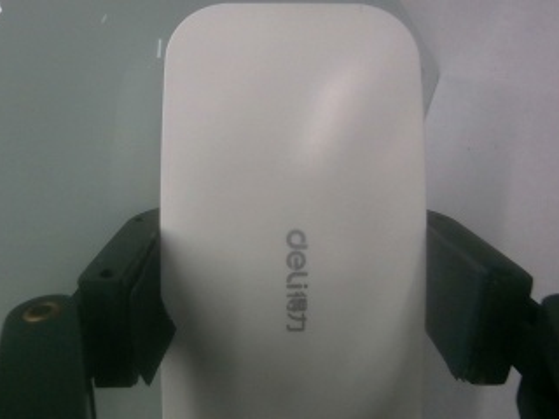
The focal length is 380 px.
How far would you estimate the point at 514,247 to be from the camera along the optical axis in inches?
6.24

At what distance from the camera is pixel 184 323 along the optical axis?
8.5 cm

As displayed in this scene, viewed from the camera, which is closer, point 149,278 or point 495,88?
point 149,278

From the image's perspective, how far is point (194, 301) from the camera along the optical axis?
0.08 meters

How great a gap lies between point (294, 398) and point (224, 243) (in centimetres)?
3.8

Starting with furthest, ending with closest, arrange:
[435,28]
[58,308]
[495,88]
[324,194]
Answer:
[435,28] → [495,88] → [324,194] → [58,308]

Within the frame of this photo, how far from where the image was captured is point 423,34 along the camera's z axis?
0.23 meters

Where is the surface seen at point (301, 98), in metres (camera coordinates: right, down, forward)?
(0.005, -0.026, 0.088)

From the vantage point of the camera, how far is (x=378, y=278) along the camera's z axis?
86 mm

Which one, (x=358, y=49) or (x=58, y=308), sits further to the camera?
(x=358, y=49)

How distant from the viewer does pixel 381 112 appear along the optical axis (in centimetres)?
8.9

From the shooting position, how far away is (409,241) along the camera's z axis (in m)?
0.09

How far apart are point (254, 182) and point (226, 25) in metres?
0.04

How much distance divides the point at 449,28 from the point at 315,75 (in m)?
0.18

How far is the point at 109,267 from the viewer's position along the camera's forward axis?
0.07 meters

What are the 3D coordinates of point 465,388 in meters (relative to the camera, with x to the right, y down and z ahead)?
(0.066, 0.064, 0.140)

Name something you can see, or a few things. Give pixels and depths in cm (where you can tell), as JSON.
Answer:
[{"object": "eraser", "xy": [290, 175], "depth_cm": 8.5}, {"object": "board", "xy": [11, 175]}]

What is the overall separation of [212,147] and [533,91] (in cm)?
17.7
